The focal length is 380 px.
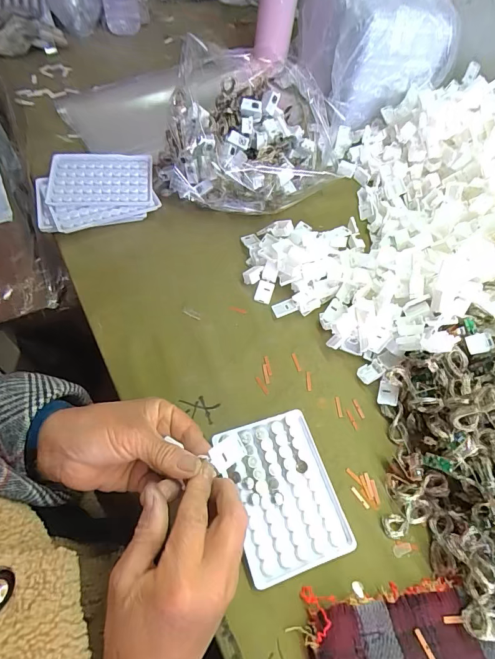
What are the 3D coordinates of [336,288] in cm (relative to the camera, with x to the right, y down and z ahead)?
(10.5, -4.9, 44.5)

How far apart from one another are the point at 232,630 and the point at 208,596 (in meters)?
0.105

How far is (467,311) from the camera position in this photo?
37.8cm

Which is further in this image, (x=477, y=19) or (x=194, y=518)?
(x=477, y=19)

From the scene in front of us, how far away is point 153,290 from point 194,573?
12.00 inches

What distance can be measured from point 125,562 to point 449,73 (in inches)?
28.43

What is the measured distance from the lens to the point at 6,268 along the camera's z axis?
495 millimetres

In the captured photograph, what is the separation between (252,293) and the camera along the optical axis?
0.452 m

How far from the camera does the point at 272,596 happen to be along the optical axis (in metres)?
0.303

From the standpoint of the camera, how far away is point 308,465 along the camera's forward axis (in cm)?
35.7

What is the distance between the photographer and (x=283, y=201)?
0.499 m

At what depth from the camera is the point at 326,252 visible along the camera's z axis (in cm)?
46.5

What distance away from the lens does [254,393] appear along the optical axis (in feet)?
1.292

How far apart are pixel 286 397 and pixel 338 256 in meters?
0.190

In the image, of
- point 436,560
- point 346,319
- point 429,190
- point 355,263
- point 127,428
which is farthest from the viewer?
point 429,190

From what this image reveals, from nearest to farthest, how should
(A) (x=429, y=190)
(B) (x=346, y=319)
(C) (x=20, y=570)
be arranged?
1. (C) (x=20, y=570)
2. (B) (x=346, y=319)
3. (A) (x=429, y=190)

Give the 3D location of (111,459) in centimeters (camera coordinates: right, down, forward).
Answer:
(-10.0, 9.6, 27.7)

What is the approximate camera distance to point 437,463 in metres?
0.322

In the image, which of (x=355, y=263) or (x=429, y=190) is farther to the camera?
(x=429, y=190)

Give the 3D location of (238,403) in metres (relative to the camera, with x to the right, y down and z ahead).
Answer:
(-0.009, 0.076, 0.386)

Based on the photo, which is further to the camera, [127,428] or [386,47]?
[386,47]

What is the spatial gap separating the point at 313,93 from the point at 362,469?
430 mm

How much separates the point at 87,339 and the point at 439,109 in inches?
23.74
